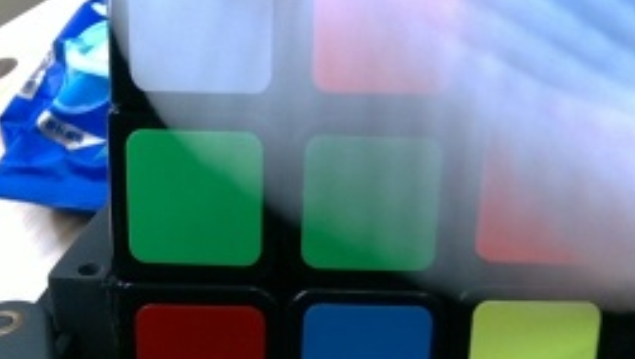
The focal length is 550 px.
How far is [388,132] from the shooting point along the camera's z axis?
0.068m

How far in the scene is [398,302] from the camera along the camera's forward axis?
0.233 feet

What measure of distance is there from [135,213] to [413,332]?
0.039 meters

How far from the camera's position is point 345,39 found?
65 mm

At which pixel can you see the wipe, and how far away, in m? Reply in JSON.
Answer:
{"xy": [626, 97], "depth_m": 0.068}

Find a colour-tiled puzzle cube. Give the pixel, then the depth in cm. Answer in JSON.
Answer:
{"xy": [284, 249], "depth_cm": 7.0}

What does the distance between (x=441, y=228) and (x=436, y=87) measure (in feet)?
0.058

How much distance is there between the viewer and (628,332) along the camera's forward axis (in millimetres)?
74

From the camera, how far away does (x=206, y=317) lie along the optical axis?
7.0 cm

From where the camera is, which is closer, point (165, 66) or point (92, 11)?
point (165, 66)

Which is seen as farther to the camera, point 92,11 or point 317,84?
point 92,11

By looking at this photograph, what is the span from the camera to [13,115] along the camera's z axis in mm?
263

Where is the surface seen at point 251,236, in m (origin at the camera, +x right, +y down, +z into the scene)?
(-0.009, 0.007, 0.070)

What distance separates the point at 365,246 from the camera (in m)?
0.071

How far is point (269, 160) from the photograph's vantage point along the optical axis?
68mm

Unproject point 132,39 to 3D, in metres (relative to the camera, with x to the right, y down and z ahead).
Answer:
(-0.022, -0.017, 0.064)

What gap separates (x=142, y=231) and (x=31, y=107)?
241 millimetres

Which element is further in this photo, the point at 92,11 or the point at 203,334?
the point at 92,11
